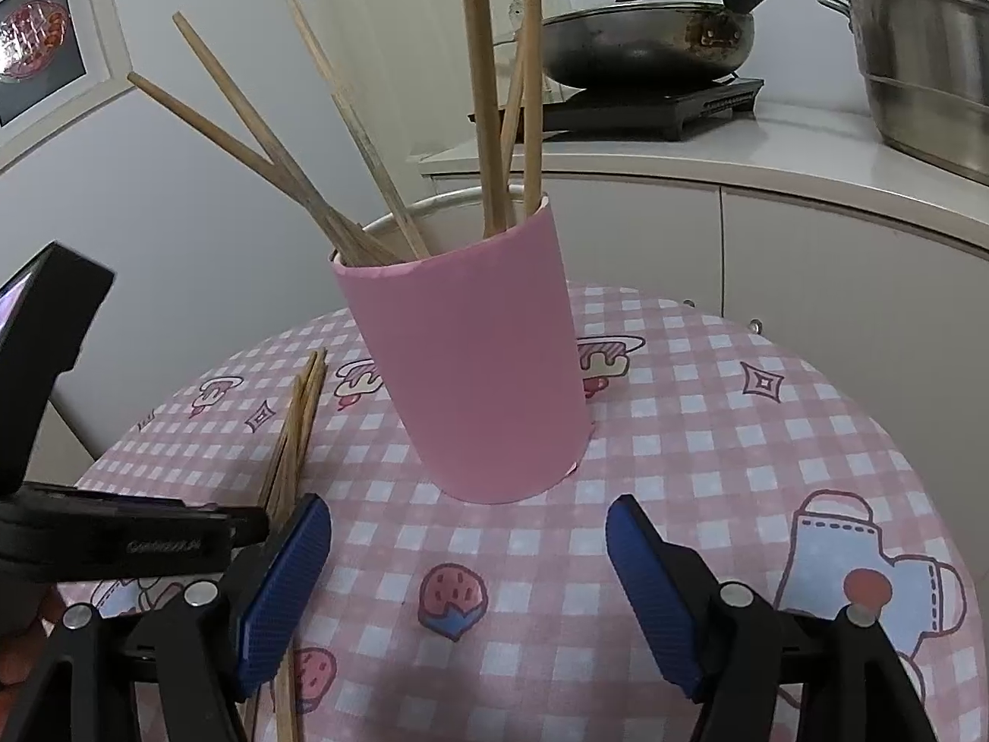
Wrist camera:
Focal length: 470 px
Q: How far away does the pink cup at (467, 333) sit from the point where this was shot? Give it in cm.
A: About 14.1 centimetres
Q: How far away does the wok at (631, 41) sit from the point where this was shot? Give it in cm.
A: About 37.5 centimetres
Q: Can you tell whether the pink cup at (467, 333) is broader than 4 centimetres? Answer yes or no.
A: Yes
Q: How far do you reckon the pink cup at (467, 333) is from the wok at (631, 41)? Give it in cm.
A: About 44.9 centimetres
